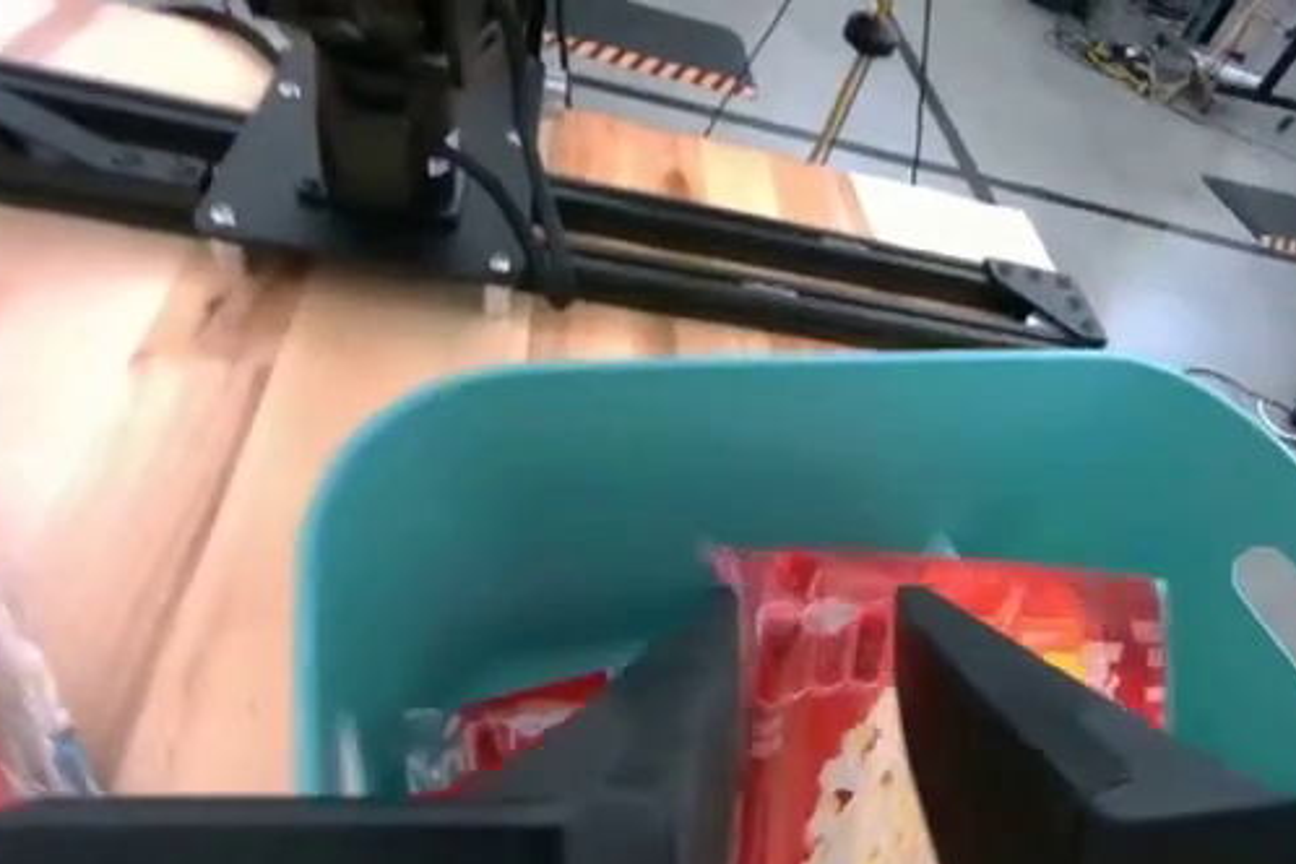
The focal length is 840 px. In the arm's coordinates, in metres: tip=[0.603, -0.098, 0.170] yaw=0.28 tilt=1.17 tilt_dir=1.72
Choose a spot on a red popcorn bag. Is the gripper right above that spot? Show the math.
Red popcorn bag: at (852, 784)
Spot straight below the gripper: (786, 684)
Gap right in the picture ≈ 0.013 m
Gap up in the picture ≈ -0.009 m
Picture right, in the arm's axes = (cos(yaw), sin(yaw)) = (cos(0.28), sin(0.28)) = (0.961, 0.276)
Picture up, in the arm's axes = (-sin(yaw), cos(yaw)) = (-0.276, 0.961)
Move = gap right × picture right + gap up × picture up = 0.013 × (0.961, 0.276) + (-0.009) × (-0.276, 0.961) = (0.015, -0.005) m
Goal = tip + move = (0.603, -0.098) + (0.015, -0.005) = (0.618, -0.103) m
Distance to move = √(0.015² + (-0.005)²) = 0.016 m
Lined up (within 0.02 m)? 0.016 < 0.02, so yes
